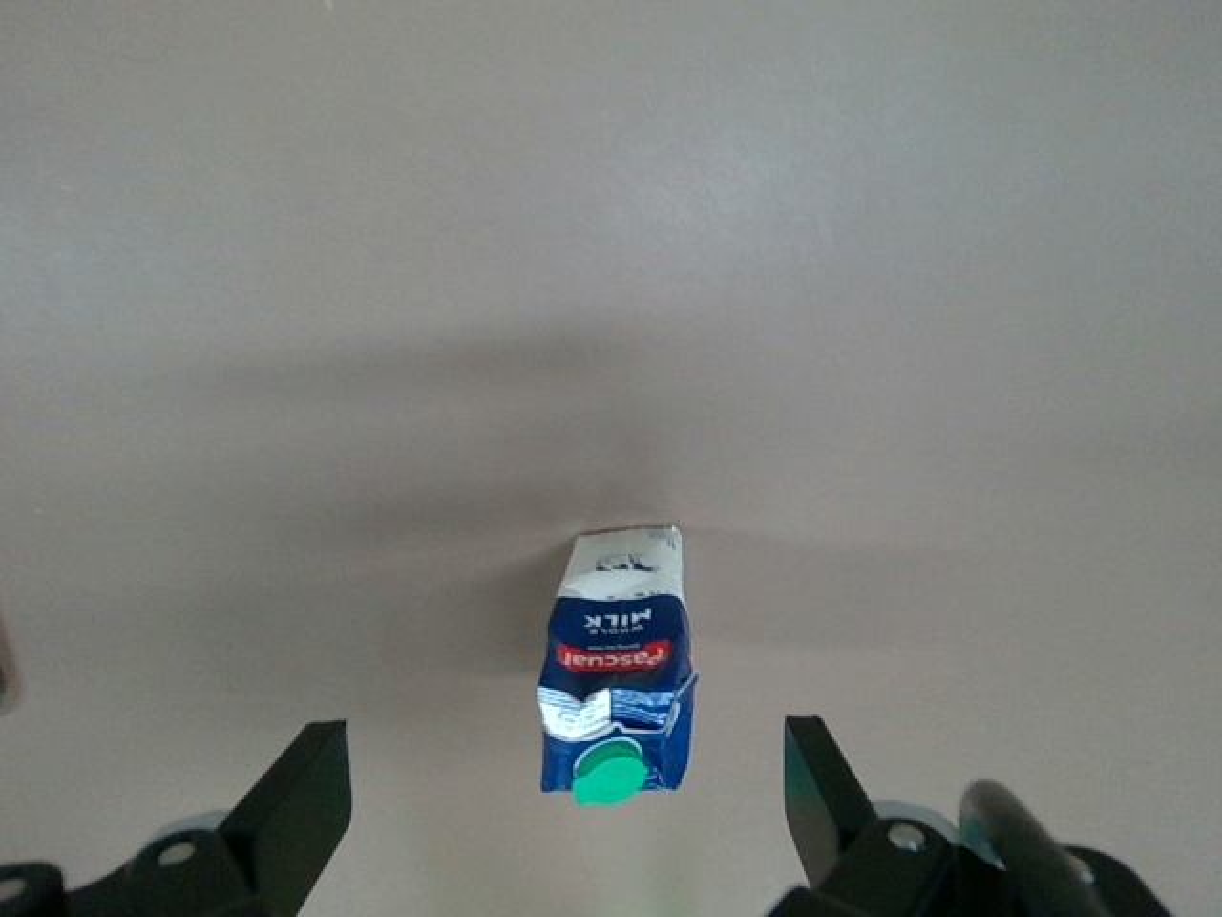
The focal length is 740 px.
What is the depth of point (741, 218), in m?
0.46
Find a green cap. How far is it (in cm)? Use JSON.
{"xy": [613, 768], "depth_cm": 33.3}
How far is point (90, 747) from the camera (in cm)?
57.3
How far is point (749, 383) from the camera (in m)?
0.49
